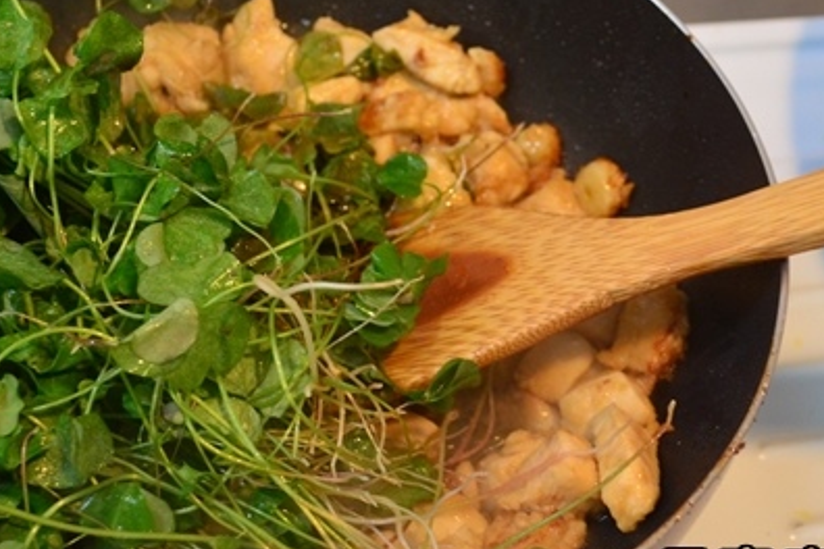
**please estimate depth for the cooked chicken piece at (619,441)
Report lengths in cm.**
50.6 centimeters

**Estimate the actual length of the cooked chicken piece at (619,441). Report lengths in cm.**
4.2 centimeters

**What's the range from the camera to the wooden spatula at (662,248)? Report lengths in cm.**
49.8 centimeters

